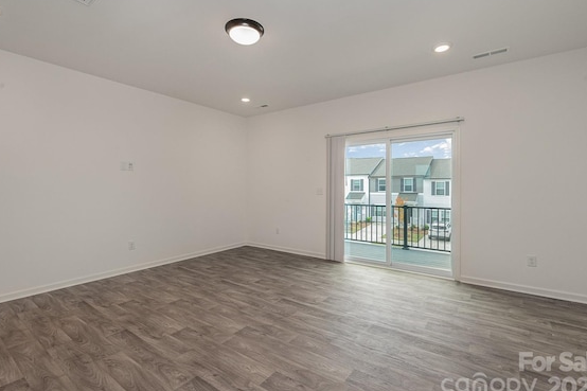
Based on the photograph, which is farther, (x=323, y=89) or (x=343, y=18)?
(x=323, y=89)

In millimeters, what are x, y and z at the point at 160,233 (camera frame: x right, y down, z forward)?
(-2280, 647, 4538)

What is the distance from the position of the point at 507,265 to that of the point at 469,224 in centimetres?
63

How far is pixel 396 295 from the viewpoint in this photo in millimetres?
3302

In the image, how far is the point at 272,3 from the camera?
2.21 metres

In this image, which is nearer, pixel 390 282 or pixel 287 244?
pixel 390 282

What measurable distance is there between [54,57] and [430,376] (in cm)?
501

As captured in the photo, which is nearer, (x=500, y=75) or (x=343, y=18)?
(x=343, y=18)

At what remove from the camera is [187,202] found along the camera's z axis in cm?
493

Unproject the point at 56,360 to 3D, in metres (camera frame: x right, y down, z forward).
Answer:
(-1.79, 1.25, 2.02)

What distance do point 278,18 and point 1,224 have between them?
3.80 metres

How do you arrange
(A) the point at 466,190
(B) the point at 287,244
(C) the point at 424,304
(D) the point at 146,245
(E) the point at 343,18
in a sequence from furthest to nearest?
(B) the point at 287,244 → (D) the point at 146,245 → (A) the point at 466,190 → (C) the point at 424,304 → (E) the point at 343,18

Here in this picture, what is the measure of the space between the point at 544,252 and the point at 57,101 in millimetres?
6377

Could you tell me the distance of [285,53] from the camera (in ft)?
10.1

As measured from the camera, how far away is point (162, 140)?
4.53 meters

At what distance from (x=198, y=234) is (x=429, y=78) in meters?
4.71

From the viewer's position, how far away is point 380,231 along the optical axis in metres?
5.06

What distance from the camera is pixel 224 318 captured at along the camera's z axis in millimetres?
2696

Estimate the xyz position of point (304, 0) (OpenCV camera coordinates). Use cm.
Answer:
(9, -163, 218)

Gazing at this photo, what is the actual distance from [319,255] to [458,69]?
363 cm

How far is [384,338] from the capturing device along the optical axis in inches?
92.8

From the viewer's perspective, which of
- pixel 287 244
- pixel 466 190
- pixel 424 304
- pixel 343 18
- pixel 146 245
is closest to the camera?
pixel 343 18

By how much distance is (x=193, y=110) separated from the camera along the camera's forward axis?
4.99 meters
